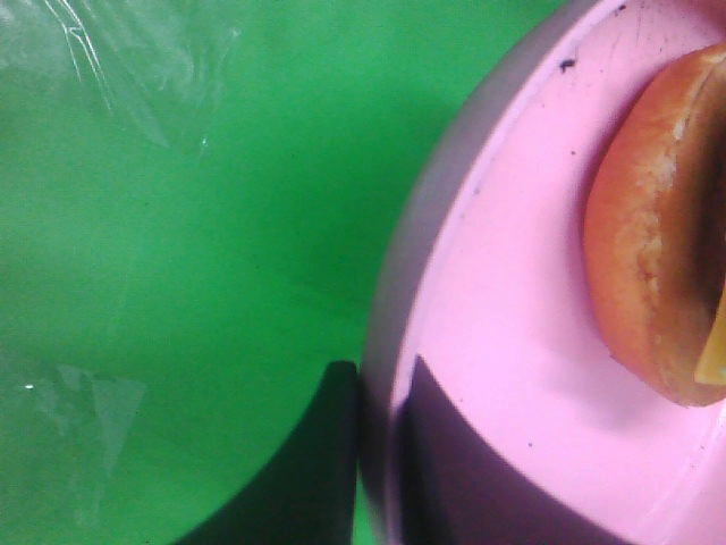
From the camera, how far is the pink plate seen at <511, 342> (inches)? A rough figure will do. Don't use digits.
Five inches
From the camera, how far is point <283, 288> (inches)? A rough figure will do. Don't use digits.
Nine inches
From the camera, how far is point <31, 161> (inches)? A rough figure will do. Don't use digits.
Seven inches
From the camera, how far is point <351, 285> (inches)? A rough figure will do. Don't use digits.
Ten inches
